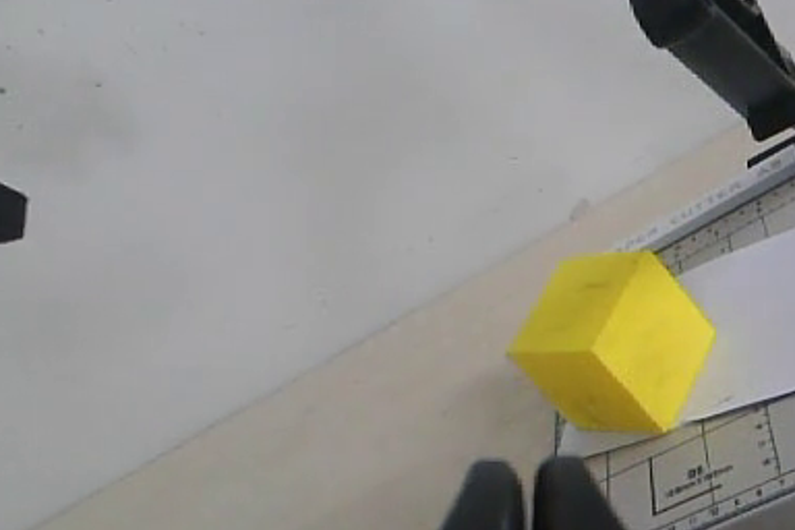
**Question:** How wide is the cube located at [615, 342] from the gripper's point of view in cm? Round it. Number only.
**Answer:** 8

